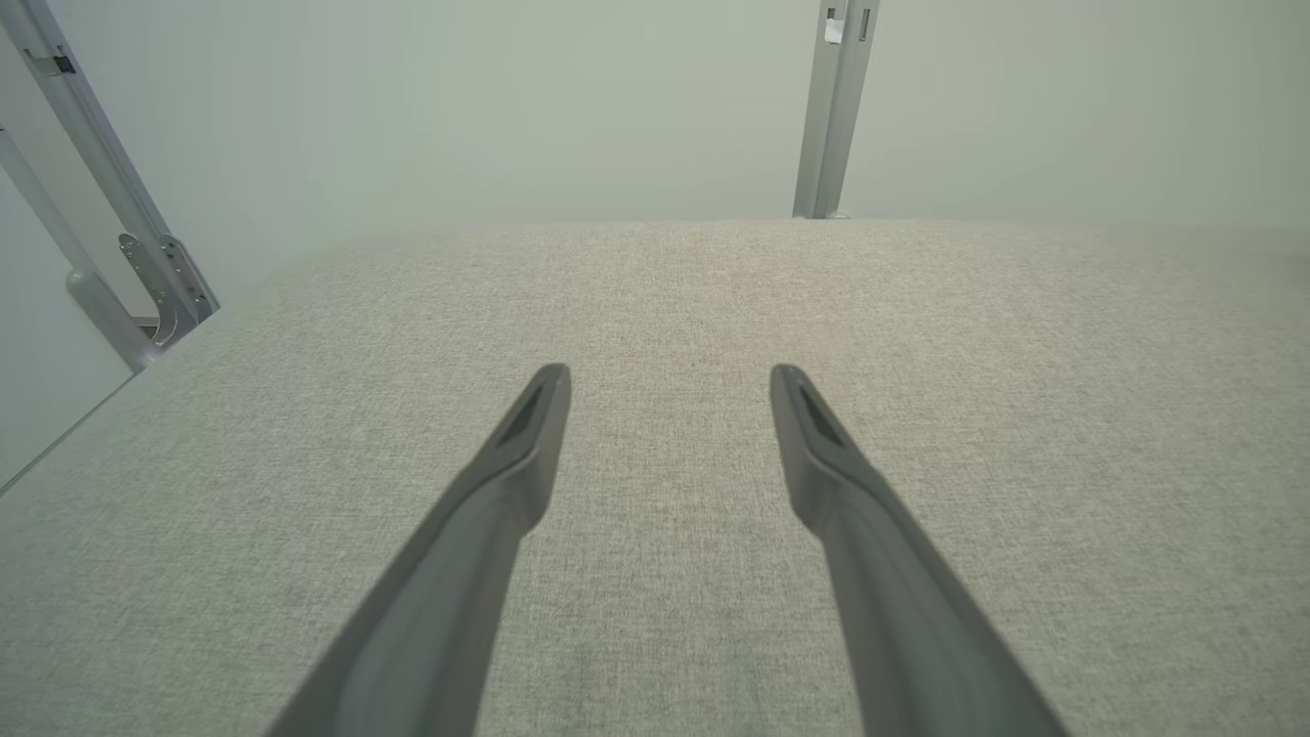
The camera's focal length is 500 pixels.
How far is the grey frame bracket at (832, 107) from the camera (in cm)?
67.6
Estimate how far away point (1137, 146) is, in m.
0.670
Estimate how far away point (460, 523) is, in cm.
6.9
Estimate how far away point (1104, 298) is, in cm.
29.8
